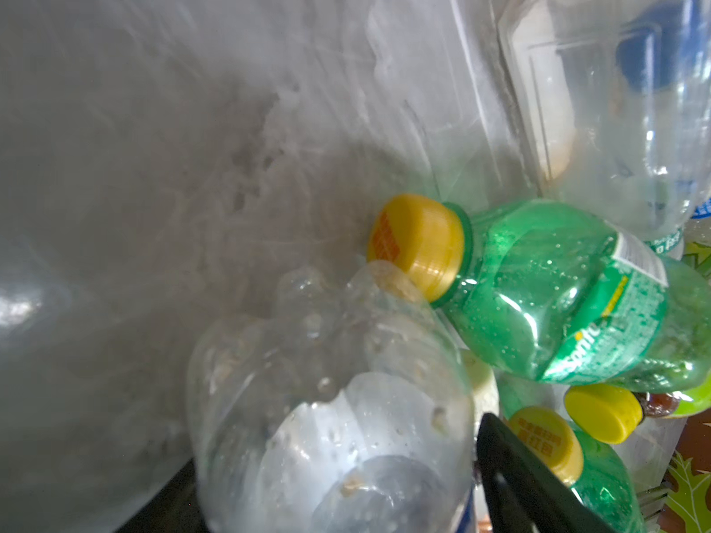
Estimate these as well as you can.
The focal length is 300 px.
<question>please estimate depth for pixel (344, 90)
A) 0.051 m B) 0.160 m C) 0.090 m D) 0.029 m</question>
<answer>C)</answer>
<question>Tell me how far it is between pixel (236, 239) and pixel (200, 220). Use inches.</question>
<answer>0.4 in</answer>
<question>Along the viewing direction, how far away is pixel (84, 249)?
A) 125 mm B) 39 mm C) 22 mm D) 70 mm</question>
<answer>D)</answer>
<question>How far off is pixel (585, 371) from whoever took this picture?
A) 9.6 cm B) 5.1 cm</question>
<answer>A)</answer>
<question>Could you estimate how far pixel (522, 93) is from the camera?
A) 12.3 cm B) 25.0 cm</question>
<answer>A)</answer>
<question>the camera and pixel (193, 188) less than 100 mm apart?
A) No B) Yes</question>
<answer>B)</answer>
